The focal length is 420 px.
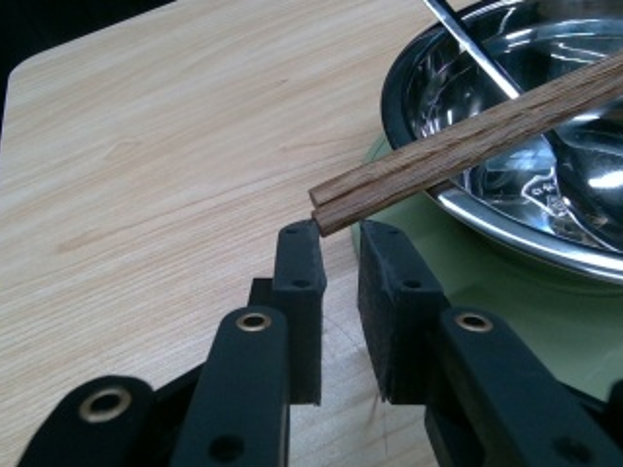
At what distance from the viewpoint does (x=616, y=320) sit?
13.0 centimetres

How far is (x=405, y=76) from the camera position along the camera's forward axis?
145 millimetres

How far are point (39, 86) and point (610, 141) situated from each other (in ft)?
1.140

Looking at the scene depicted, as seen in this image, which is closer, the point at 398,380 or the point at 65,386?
the point at 398,380

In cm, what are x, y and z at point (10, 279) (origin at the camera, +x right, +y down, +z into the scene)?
(-13.9, 2.1, 18.8)

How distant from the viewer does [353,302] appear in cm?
15.3

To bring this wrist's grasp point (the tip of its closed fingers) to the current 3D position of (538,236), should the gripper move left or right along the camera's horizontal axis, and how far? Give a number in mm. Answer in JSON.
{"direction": "right", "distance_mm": 46}

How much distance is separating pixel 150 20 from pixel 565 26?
301mm

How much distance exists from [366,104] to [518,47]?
0.251 feet

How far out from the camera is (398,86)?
0.141 meters

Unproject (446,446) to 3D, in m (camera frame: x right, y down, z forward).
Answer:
(0.021, 0.033, 0.066)

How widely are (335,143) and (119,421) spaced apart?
0.173 meters

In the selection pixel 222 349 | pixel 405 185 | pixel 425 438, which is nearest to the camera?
pixel 222 349

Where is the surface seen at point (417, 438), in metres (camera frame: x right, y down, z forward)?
(0.031, 0.059, 0.123)

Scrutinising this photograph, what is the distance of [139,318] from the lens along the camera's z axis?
0.164 meters

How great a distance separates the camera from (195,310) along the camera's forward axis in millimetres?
162

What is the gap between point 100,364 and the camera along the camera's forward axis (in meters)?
0.154

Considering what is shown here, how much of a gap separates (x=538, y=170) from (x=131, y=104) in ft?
0.760

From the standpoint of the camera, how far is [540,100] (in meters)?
0.102

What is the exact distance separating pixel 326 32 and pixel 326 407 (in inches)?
9.24

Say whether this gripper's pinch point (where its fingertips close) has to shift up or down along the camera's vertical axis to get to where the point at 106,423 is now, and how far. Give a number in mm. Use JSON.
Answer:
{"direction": "down", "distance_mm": 17}

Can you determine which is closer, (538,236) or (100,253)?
(538,236)

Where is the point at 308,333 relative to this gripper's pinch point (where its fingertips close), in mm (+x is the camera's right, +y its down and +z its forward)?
(-6, 11, -35)

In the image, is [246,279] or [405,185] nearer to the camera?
[405,185]

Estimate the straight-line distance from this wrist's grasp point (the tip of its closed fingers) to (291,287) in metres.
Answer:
0.037

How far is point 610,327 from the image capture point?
5.07 inches

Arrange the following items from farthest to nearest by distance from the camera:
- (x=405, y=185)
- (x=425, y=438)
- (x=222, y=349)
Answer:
(x=425, y=438), (x=405, y=185), (x=222, y=349)
